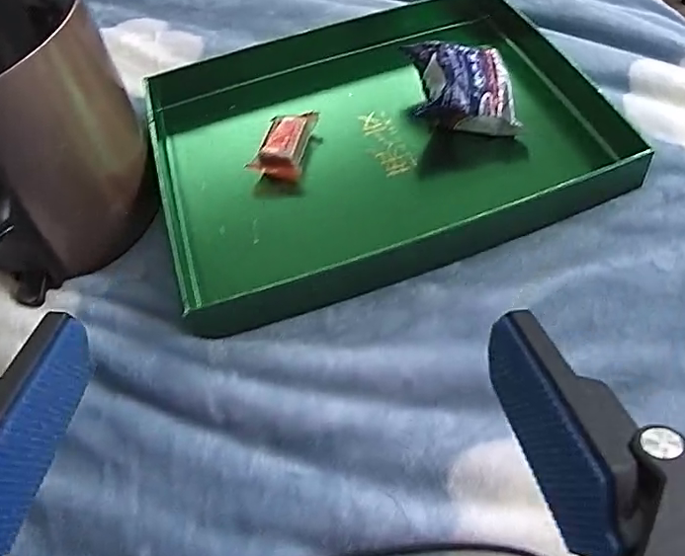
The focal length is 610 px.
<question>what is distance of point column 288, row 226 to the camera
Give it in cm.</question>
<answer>Around 37.8 centimeters.</answer>
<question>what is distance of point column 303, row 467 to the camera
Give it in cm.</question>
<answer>Around 28.6 centimeters.</answer>
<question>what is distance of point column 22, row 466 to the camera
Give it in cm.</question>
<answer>Around 8.5 centimeters.</answer>
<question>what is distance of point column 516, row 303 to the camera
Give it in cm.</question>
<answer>Around 32.4 centimeters.</answer>
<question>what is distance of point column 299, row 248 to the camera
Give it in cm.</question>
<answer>Around 36.7 centimeters.</answer>
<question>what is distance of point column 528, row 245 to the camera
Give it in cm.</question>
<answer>Around 35.0 centimeters.</answer>
